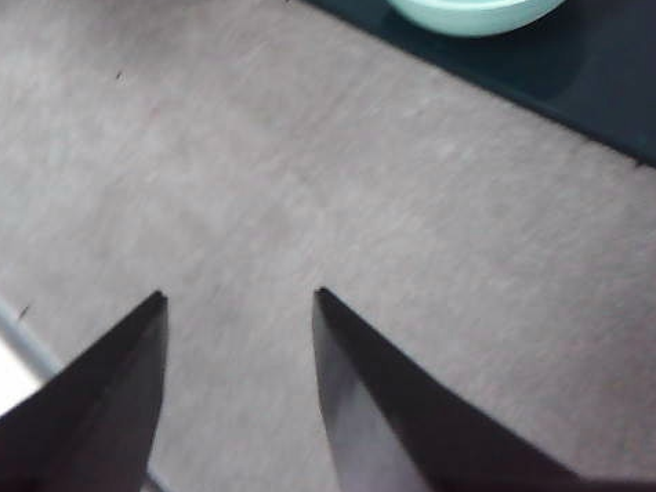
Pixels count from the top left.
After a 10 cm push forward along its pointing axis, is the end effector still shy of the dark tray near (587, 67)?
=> Yes
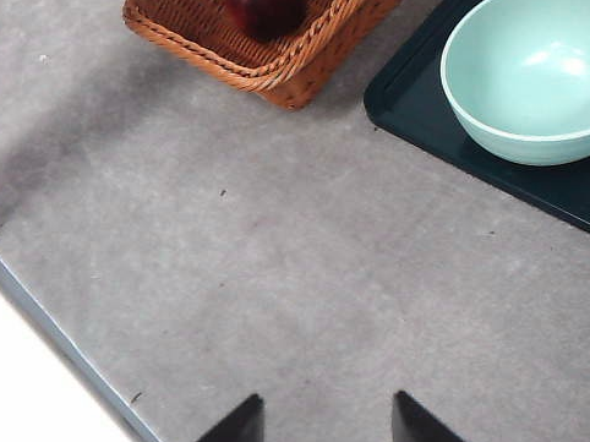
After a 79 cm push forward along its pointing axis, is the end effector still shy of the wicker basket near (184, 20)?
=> No
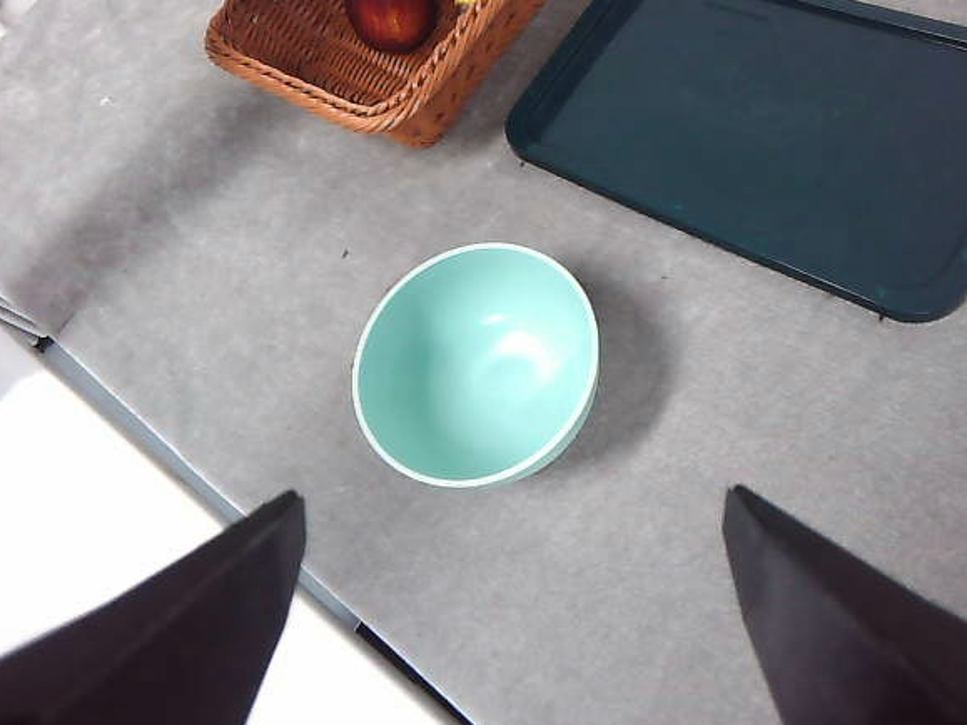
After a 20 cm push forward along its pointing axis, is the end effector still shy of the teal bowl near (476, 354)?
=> Yes
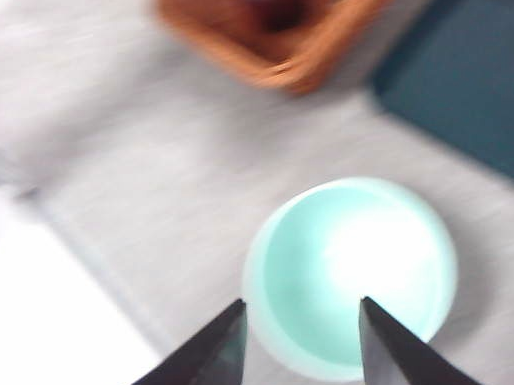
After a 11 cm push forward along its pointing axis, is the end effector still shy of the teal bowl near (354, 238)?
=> Yes
